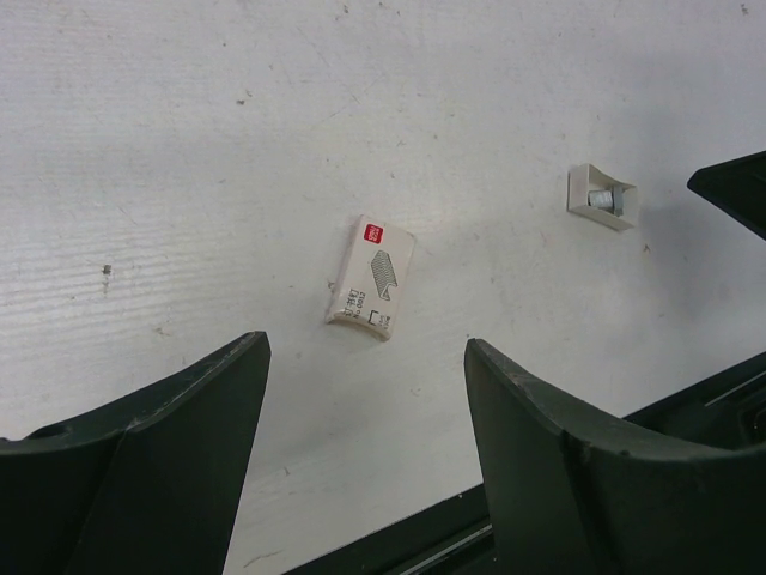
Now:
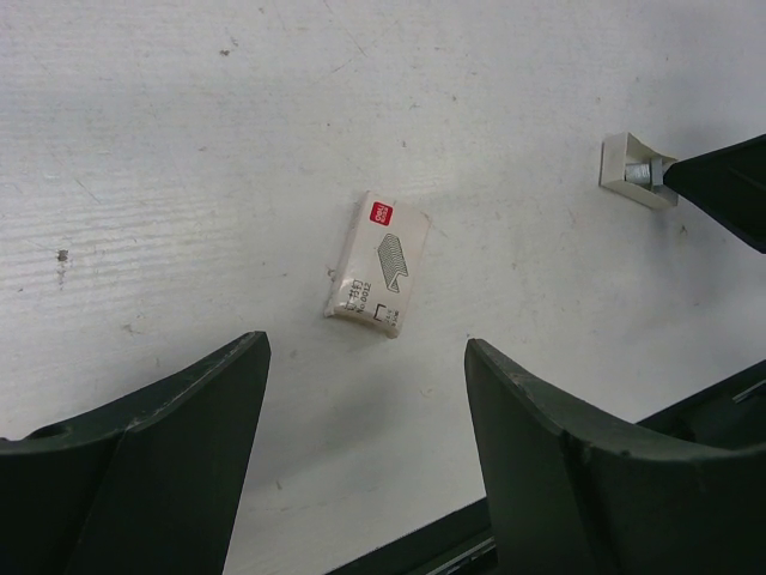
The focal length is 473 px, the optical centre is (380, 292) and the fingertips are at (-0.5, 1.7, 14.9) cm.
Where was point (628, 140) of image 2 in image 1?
[590, 170]
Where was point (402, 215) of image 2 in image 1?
[391, 234]
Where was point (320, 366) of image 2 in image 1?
[322, 366]
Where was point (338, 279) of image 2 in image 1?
[337, 290]
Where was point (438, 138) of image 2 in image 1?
[422, 170]
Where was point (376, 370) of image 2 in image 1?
[371, 370]
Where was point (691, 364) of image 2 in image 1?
[659, 369]
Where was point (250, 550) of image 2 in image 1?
[261, 530]
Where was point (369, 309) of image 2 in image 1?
[364, 315]
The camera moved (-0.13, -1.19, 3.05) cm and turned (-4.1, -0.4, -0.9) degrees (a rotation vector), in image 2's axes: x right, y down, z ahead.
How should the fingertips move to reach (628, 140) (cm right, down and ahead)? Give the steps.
In image 1: (590, 170)
Lens distortion: small
With the camera's turn undone = (590, 170) rotated by (4.1, 0.4, 0.9) degrees = (601, 136)
Disparity in x = 601 − 628 = -27 px
Pixels from centre = 601 − 380 = 221 px
Depth = (focal length × move right − pixels from centre × move ahead) / disparity = (473 × (-0.13) − 221 × 3.05) / (-27) = (-61.49 − 674.05) / (-27) = -735.54 / (-27) = 27.2 cm
Right of the camera ≈ 14.4 cm
Down from the camera ≈ -8.9 cm
Offset = (right, down, depth) − fingertips = (14.4, -8.9, 27.2) − (-0.5, 1.7, 14.9) = (14.9, -10.6, 12.3) cm
Between the fingers? no
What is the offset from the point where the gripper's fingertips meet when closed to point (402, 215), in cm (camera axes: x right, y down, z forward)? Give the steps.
In image 1: (391, 234)
Lens distortion: small, but the point shifts too little to triangulate reliably
Depth by eye ≈ 19.5 cm
Right of the camera = (x − centre x) × depth / focal length = (402 − 380) × 19.5 / 473 = 0.9 cm
Down from the camera = (y − centre y) × depth / focal length = (215 − 292) × 19.5 / 473 = -3.2 cm
Offset = (right, down, depth) − fingertips = (0.9, -3.2, 19.5) − (-0.5, 1.7, 14.9) = (1.4, -4.9, 4.6) cm
Between the fingers? no
